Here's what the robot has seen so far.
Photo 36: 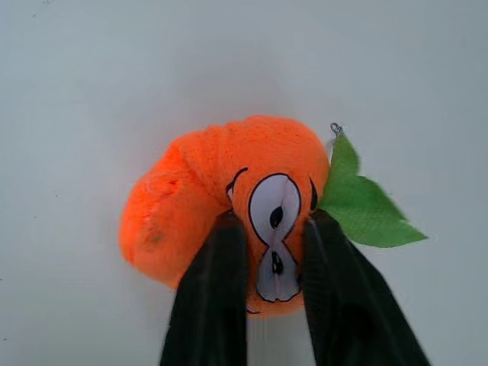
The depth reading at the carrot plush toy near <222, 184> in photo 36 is 3.7 inches.
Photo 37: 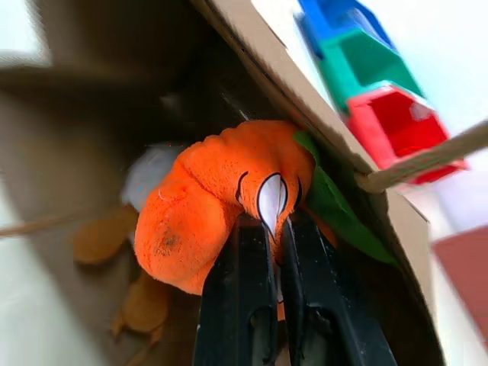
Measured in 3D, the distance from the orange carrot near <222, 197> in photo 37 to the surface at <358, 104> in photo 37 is 15.0 inches.
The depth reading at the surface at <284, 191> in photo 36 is 3.5 inches.
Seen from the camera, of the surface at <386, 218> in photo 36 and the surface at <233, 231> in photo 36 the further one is the surface at <386, 218> in photo 36.
